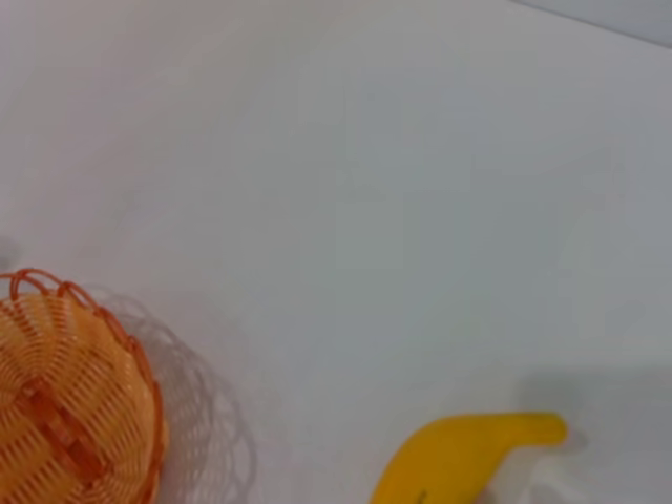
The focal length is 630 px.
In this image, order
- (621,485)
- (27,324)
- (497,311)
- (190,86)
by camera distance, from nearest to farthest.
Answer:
(621,485) < (497,311) < (27,324) < (190,86)

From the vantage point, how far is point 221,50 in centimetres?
48.9

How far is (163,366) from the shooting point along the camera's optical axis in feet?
1.136

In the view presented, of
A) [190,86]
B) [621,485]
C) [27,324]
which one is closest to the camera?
[621,485]

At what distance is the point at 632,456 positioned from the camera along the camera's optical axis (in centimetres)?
26.2

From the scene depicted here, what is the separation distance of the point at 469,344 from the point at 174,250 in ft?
0.622

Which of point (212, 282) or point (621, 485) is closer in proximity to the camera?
point (621, 485)

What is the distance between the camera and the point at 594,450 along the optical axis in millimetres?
267

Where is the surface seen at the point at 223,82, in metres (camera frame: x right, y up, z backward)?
(-0.087, 0.125, -0.467)

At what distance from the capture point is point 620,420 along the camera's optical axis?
0.271 m

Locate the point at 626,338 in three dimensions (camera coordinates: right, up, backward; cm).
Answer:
(12.8, -3.9, -29.0)

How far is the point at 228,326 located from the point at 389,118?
0.166m

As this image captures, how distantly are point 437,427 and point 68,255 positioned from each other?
27.0 centimetres

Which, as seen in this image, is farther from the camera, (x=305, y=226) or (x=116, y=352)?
(x=305, y=226)

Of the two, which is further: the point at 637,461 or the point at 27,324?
the point at 27,324

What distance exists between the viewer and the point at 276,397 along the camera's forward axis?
12.57 inches

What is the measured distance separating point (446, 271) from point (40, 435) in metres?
0.230

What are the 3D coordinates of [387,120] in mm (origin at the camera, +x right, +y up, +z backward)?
(29, 85, -405)

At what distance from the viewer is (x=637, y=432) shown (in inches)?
10.51

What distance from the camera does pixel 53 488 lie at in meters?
0.318

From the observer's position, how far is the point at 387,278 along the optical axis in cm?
34.0

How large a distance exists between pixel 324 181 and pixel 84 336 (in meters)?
0.162

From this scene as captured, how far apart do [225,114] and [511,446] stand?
0.974ft
